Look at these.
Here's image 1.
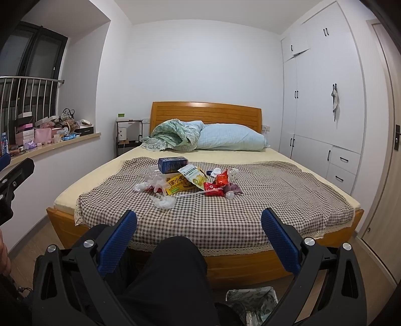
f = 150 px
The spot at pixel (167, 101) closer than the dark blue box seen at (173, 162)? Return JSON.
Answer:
{"result": false}
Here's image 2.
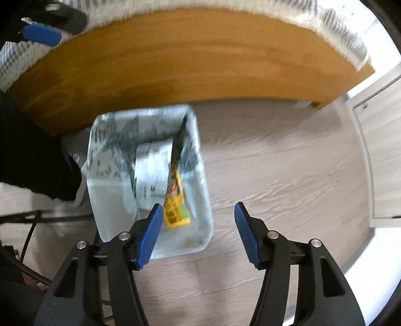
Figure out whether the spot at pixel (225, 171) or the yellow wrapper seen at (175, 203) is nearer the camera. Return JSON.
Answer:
{"result": "yellow wrapper seen at (175, 203)"}
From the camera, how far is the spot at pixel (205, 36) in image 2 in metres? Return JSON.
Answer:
{"result_m": 0.18}
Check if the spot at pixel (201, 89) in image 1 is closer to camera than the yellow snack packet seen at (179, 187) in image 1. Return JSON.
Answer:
{"result": false}
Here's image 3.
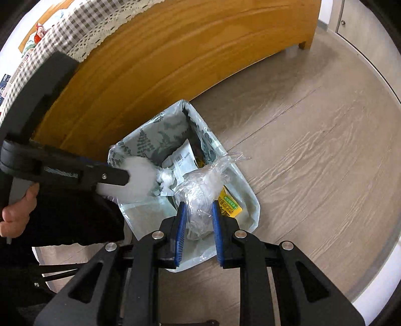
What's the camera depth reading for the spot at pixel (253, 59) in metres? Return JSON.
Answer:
{"result_m": 0.38}
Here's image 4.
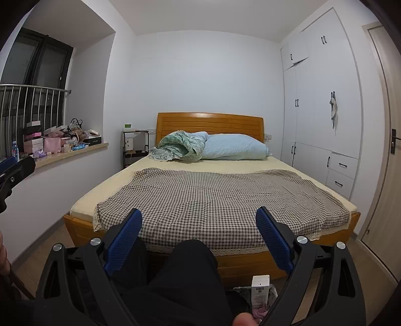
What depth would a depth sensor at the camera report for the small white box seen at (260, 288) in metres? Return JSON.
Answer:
{"result_m": 0.46}
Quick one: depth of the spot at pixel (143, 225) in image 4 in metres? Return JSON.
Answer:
{"result_m": 0.52}
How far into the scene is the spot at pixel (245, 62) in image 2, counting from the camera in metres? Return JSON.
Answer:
{"result_m": 0.26}
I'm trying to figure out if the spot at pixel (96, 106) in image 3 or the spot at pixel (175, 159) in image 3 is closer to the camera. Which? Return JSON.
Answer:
{"result": "spot at pixel (96, 106) in image 3"}
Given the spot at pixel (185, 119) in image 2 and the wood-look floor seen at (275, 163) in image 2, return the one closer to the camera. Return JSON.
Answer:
{"result": "spot at pixel (185, 119) in image 2"}
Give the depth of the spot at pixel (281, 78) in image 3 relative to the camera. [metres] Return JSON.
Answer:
{"result_m": 0.40}
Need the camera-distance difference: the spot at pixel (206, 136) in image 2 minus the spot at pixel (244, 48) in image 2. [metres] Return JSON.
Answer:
{"result_m": 0.22}
